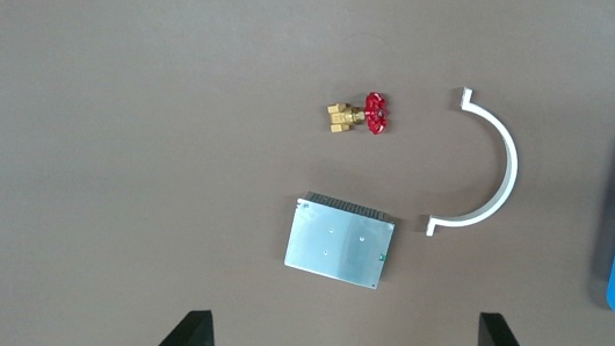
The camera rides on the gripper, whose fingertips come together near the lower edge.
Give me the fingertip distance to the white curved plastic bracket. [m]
0.448
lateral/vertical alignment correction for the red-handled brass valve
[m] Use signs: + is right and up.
[-0.030, +0.092]
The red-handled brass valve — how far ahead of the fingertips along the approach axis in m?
0.415
